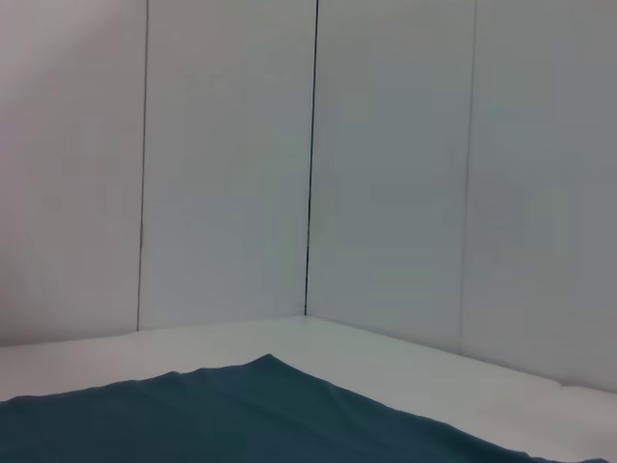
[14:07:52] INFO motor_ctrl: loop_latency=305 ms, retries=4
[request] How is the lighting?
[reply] Rather dim and soft.
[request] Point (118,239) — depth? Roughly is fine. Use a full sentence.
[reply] The distance from the camera to point (118,239) comes out to 101cm.
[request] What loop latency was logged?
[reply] The logged loop latency was 305 ms.
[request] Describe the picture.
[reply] A dark teal cloth lies on a white surface in front of pale upright panels that meet at a corner.
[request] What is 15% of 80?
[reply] 15% of 80 is 12.
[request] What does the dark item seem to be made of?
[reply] Some kind of fabric.
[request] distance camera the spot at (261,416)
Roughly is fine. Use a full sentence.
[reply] Looking through the camera, the spot at (261,416) is about 64cm away.
